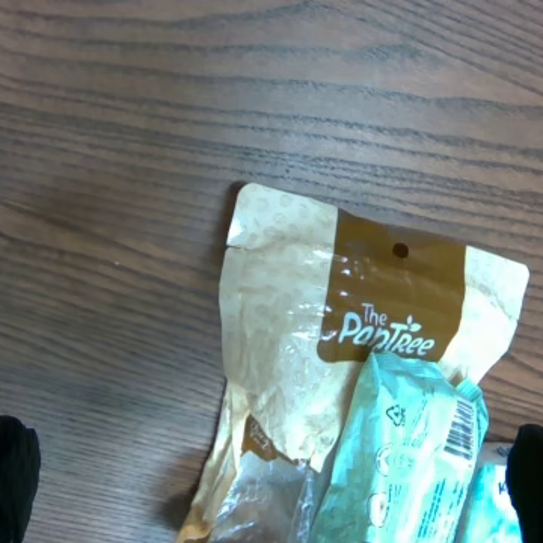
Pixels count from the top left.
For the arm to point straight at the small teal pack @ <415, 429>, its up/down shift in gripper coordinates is 74 millimeters down.
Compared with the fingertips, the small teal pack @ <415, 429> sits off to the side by 61 millimeters to the right.
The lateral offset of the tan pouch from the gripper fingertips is 32 millimeters to the right.
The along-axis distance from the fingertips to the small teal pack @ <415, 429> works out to 81 millimeters.
